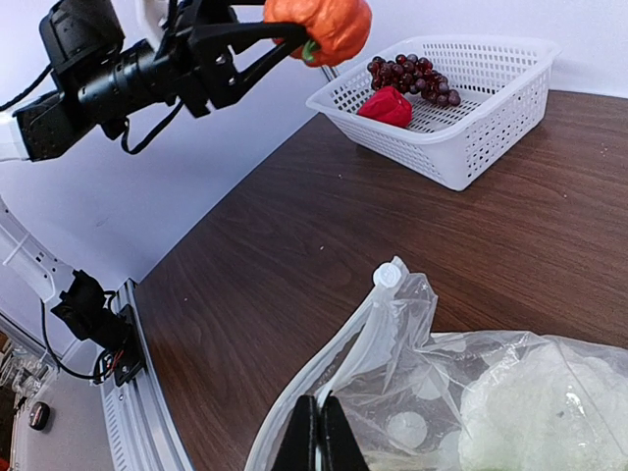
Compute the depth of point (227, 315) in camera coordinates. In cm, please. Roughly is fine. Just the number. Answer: 42
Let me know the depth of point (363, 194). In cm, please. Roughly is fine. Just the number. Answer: 46
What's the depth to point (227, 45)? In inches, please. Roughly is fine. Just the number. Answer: 8
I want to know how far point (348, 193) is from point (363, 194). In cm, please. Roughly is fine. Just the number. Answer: 3
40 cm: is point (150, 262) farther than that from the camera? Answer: yes
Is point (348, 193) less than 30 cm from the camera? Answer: no
